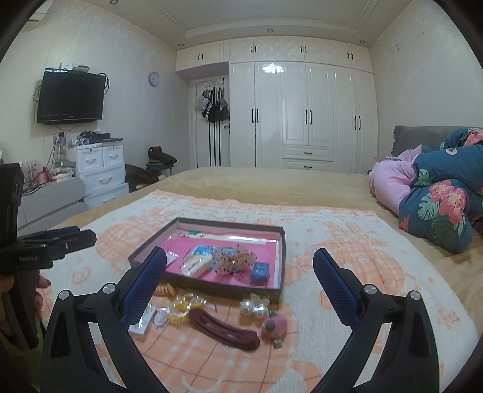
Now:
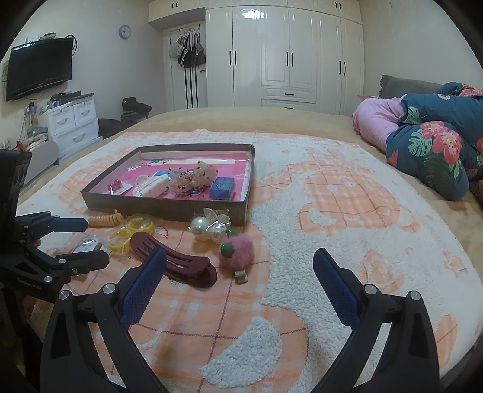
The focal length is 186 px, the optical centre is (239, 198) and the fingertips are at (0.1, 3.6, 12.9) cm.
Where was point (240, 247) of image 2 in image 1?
[279, 324]
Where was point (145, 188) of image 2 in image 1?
[193, 267]
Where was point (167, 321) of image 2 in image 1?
[225, 374]
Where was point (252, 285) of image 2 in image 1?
[286, 348]
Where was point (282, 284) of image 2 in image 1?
[306, 348]
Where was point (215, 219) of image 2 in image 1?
[259, 302]
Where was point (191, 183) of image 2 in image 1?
[233, 266]
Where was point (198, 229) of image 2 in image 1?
[246, 310]
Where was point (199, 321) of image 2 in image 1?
[249, 373]
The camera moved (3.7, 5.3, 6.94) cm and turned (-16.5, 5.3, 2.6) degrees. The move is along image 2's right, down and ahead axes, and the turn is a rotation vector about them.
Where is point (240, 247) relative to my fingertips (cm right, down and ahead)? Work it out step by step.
Same point in image 1: (279, 324)
Lens distortion: too large to triangulate
Depth: about 17.0 cm
Right of the camera = (x - centre x) * depth / focal length = (240 - 239) * 17.0 / 186 = 0.1 cm
Down from the camera = (y - centre y) * depth / focal length = (247 - 198) * 17.0 / 186 = 4.5 cm
Offset = (right, down, depth) - fingertips = (0.1, 4.5, 17.0) - (0.1, 3.6, 12.9) = (0.0, 0.9, 4.1) cm
Between the fingers? no
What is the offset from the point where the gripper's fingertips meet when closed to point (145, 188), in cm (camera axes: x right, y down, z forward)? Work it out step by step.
Same point in image 1: (193, 267)
Lens distortion: too large to triangulate
Depth: about 26.7 cm
Right of the camera: about -14.8 cm
Down from the camera: about -1.7 cm
Offset = (right, down, depth) - fingertips = (-14.8, -1.7, 26.7) - (0.1, 3.6, 12.9) = (-14.9, -5.3, 13.8) cm
Between the fingers? no
